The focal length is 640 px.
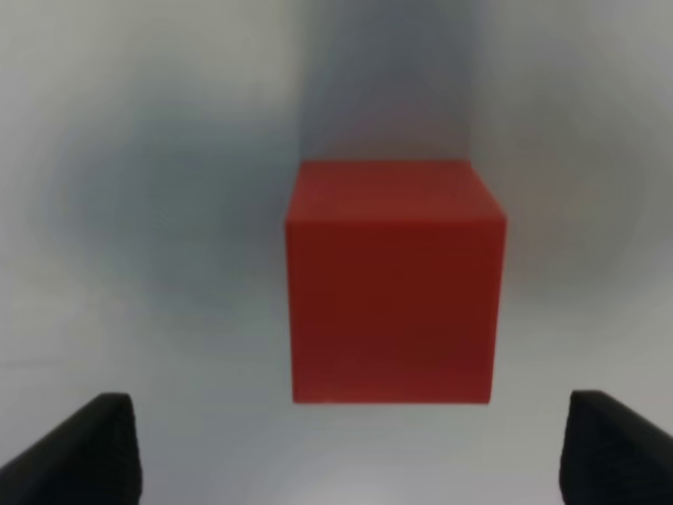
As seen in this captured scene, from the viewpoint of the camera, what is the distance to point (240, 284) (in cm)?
17.0

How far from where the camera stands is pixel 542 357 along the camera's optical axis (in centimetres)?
17.9

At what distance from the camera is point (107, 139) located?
0.515 feet

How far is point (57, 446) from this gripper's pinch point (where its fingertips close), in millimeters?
54

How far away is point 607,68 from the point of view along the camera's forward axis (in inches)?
6.07

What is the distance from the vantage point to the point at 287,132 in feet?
0.517

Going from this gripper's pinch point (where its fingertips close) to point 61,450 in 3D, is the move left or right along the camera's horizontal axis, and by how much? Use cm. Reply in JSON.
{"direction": "left", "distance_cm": 4.5}

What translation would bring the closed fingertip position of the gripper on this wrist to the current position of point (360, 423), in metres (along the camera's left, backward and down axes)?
(-0.002, -0.061, 0.018)

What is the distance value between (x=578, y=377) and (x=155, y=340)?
11.9cm

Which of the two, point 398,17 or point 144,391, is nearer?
point 398,17

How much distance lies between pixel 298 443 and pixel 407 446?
32 millimetres

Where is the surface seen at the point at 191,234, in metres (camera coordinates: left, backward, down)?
(0.039, -0.165, -0.006)

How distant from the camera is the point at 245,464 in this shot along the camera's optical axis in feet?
0.619

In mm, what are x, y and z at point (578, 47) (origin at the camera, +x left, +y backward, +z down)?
(-56, -153, -49)

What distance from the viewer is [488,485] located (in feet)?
0.633

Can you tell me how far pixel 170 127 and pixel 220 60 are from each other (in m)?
0.020

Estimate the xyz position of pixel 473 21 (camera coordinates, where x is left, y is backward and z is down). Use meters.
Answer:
(-0.031, -0.150, -0.055)

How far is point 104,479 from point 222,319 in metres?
0.069

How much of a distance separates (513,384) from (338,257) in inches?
3.44

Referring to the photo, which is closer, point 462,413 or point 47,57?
point 47,57

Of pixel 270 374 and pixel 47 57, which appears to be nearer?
pixel 47 57

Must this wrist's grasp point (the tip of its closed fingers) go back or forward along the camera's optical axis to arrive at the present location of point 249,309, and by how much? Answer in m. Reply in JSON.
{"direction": "forward", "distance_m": 0.049}

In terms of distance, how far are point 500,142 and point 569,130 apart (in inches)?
0.67

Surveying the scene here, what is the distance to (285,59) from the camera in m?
0.152

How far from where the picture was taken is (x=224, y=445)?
0.186 meters
